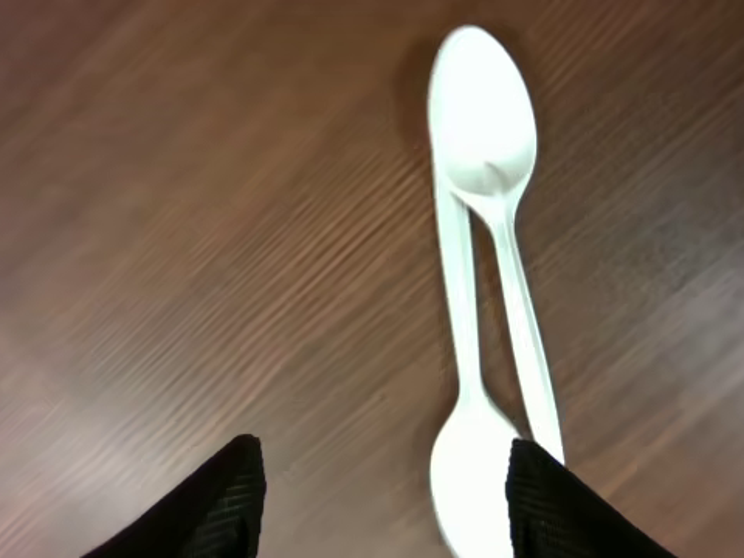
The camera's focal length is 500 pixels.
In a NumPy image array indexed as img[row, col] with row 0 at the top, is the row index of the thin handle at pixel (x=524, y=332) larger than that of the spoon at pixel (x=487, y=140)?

Yes

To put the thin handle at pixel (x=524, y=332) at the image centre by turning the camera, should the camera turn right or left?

Right

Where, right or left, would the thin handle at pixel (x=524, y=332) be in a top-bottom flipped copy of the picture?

Right

